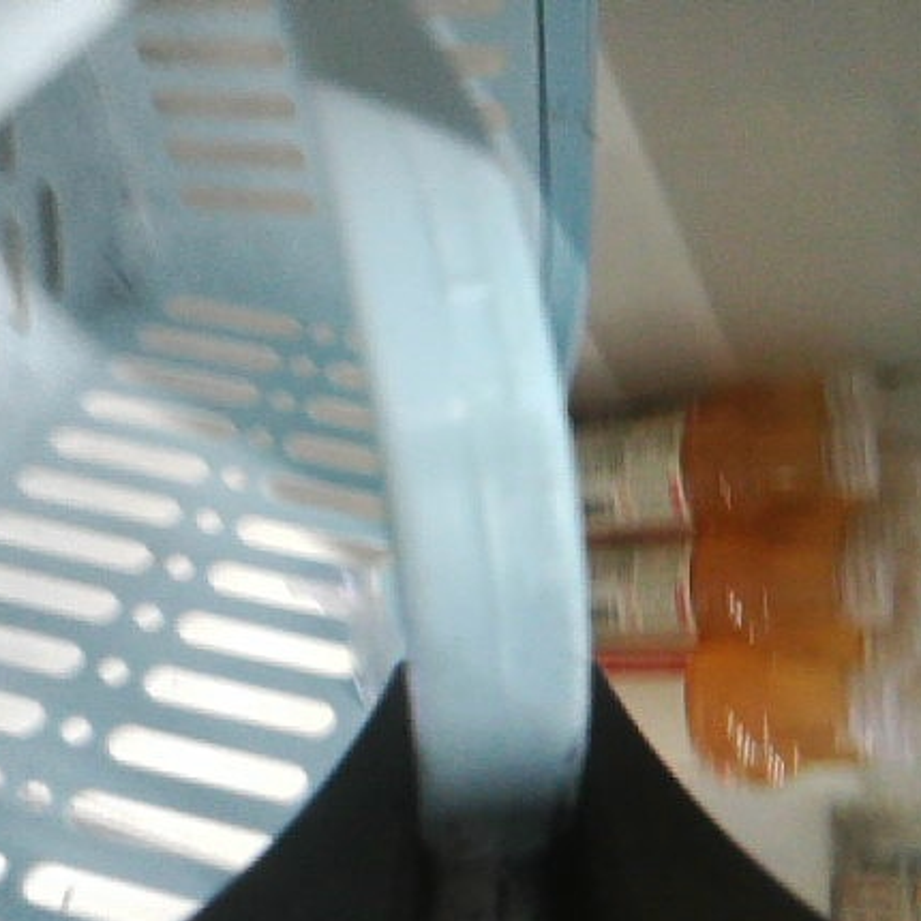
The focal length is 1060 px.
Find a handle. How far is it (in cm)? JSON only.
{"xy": [440, 255], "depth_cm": 8.2}
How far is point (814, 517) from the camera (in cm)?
56.4
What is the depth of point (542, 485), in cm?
8.3
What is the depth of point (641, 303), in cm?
60.3
